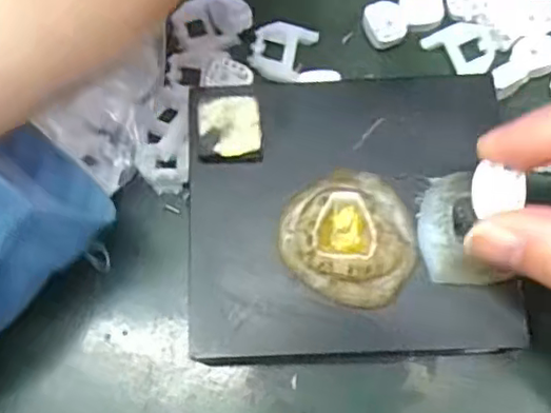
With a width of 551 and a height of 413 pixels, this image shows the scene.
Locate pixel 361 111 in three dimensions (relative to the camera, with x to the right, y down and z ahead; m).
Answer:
(0.029, -0.032, 0.222)

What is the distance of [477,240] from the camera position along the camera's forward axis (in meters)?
0.176

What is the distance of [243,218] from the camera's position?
216mm

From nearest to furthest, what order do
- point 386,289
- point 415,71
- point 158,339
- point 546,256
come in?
point 546,256 < point 386,289 < point 158,339 < point 415,71

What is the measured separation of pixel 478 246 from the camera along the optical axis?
17.7 centimetres

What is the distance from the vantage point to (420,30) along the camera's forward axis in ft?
0.816

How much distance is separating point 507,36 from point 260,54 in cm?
8.9

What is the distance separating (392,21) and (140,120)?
3.91 inches

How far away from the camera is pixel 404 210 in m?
0.211

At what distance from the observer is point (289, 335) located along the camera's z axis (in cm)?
20.6

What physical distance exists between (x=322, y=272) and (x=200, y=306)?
0.040 meters

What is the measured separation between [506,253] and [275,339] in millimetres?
74

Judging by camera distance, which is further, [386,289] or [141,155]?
[141,155]

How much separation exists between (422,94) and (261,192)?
0.211ft

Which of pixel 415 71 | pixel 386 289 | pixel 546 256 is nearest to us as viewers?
pixel 546 256

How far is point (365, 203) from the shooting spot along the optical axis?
20.2 centimetres

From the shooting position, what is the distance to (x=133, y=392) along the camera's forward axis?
0.729ft

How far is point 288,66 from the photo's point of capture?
0.808 feet

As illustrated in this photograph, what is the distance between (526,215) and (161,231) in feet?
0.411

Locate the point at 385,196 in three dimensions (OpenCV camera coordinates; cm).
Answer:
(3.5, -0.3, 21.1)

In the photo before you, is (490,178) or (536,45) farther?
(536,45)

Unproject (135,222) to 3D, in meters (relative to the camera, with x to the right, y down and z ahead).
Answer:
(-0.050, 0.006, 0.237)

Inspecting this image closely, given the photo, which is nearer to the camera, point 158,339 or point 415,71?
point 158,339
